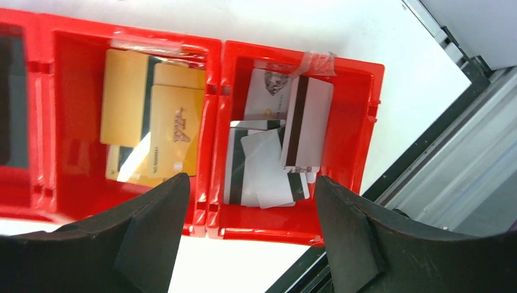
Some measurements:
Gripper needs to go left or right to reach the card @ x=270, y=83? Right
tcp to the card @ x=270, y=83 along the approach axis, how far 12.6 cm
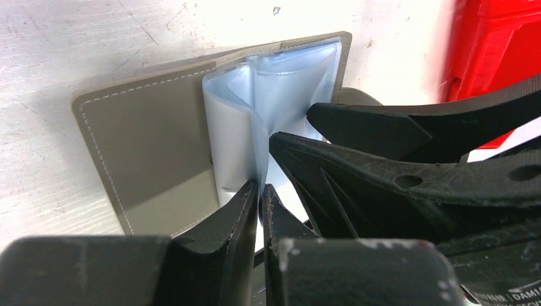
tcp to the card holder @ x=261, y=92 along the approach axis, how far 4.0 cm
